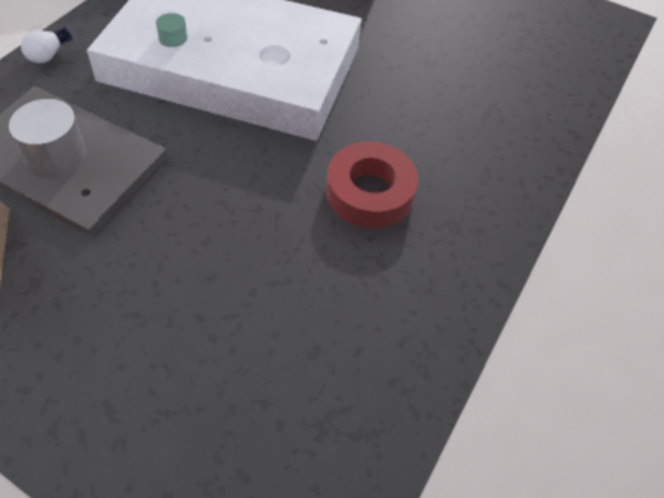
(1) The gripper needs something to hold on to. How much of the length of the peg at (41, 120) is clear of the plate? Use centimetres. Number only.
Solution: 3.5
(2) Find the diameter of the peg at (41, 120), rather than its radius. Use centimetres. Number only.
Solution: 4.1
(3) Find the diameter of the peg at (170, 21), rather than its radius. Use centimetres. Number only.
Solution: 2.3
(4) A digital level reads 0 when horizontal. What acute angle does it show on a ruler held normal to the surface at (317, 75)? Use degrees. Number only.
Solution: 90
